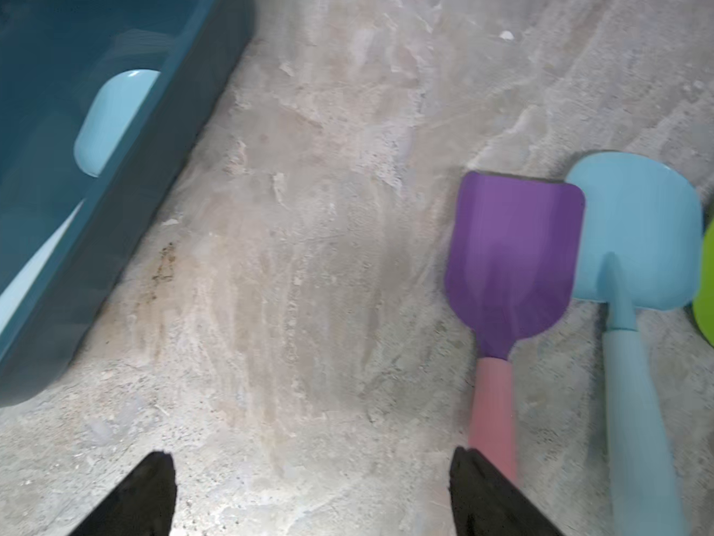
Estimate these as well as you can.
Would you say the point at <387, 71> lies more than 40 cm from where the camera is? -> Nope.
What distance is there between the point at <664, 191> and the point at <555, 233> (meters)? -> About 0.07 m.
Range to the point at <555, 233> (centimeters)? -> About 23 cm.
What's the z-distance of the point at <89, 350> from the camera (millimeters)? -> About 208 mm.
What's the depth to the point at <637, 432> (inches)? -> About 8 in.
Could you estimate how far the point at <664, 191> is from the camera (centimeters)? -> About 24 cm.
